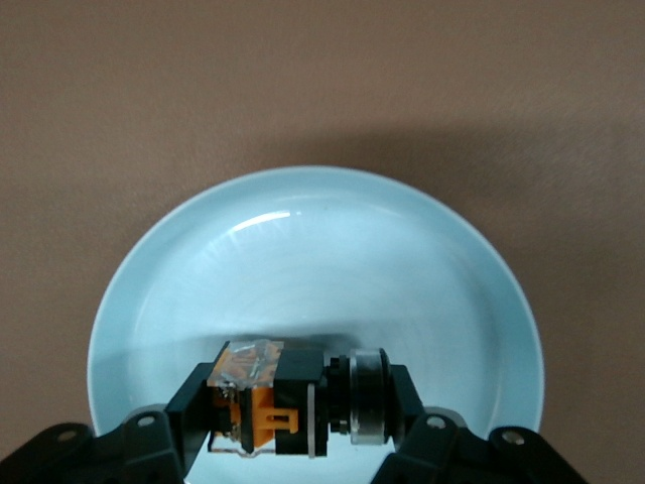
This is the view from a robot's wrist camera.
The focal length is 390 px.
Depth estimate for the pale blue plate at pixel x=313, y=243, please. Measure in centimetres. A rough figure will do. I'd estimate 16 cm.
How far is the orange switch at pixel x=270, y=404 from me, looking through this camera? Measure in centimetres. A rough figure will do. 13 cm, roughly.
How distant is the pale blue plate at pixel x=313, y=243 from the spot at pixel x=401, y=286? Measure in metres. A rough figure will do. approx 0.04 m
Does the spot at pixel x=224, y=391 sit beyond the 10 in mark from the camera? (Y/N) N
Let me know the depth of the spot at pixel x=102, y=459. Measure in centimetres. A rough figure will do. The camera is 10 cm from the spot at pixel x=102, y=459.
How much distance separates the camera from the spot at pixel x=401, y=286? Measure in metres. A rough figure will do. It's about 0.16 m away.
